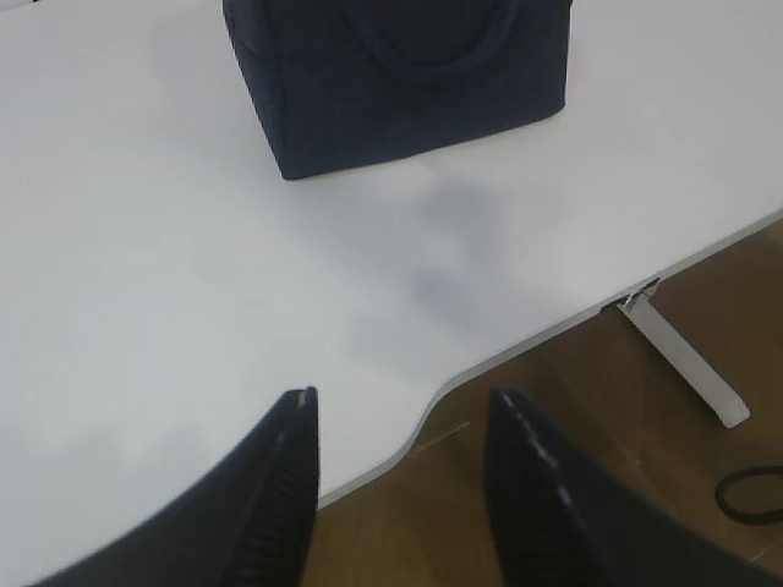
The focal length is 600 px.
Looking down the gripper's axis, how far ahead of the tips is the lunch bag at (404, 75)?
~336 mm
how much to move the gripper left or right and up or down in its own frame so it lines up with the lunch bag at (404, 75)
2 mm to the right, 58 mm up
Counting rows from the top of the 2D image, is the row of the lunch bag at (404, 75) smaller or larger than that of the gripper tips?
smaller
